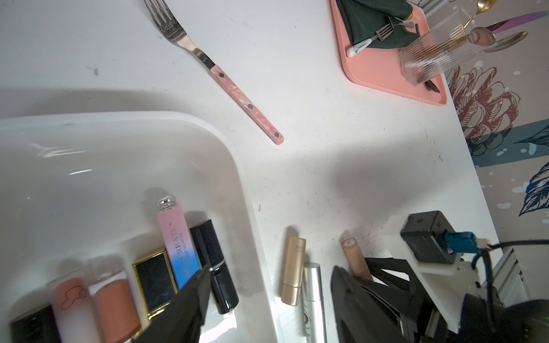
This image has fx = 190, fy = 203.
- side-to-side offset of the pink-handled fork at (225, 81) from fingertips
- About 5.3 cm to the left, I think.
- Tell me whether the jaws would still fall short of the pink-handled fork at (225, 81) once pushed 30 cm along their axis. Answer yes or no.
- no
